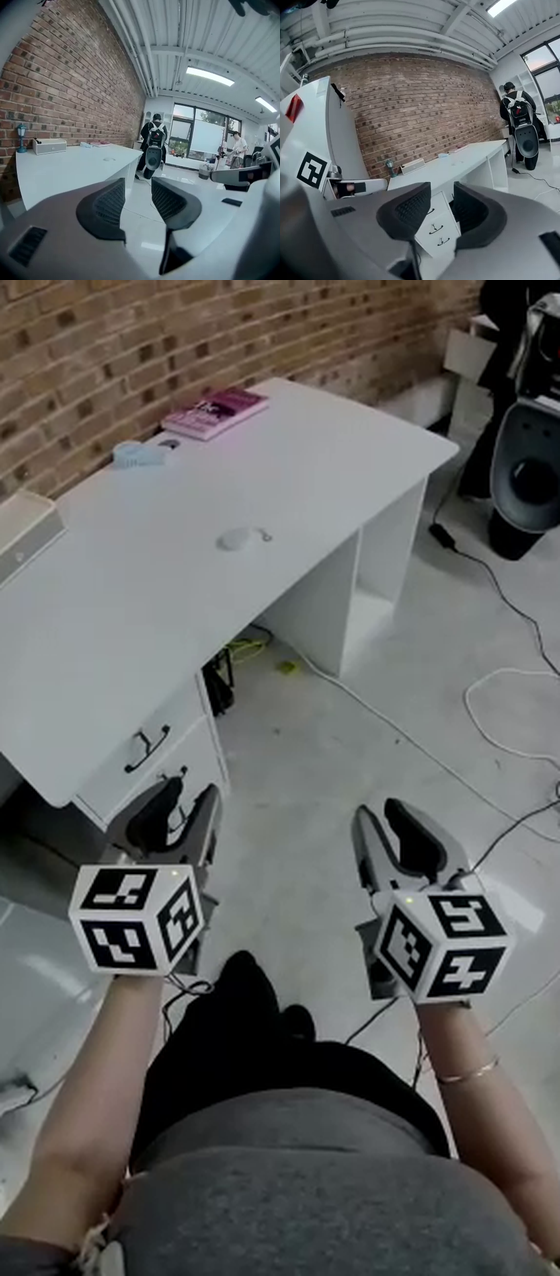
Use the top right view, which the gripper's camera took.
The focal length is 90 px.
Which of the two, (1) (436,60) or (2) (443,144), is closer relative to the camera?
(2) (443,144)

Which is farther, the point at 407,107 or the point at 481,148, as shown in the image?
the point at 407,107

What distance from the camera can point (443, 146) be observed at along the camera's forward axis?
1.18 metres

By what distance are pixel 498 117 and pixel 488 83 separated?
41.88 inches

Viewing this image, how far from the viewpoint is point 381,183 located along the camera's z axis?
0.594 ft

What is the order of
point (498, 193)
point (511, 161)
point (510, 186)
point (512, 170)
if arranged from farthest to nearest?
point (511, 161) > point (512, 170) > point (510, 186) > point (498, 193)

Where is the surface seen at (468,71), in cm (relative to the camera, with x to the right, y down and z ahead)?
(107.6, -167.0, 159.1)

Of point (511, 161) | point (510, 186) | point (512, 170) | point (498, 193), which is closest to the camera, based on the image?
point (498, 193)

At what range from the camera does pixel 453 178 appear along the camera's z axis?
0.49 meters

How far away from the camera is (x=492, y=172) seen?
0.85 meters

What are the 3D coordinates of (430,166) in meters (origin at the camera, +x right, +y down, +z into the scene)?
(0.096, 0.265, 0.855)

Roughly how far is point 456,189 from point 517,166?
2.04 metres

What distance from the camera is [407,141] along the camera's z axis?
1068 mm

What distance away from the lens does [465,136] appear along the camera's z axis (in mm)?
1307

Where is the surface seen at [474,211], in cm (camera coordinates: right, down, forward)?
(4.5, 6.6, 5.7)

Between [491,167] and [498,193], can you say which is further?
[491,167]

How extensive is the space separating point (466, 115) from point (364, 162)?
5.332ft

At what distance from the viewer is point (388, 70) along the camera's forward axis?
3.598 ft

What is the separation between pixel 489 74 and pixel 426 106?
272.0 centimetres

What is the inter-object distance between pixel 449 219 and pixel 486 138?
63.43 inches

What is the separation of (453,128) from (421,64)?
1210 millimetres

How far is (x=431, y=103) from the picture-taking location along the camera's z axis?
120.8 centimetres

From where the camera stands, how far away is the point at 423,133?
112.8 cm
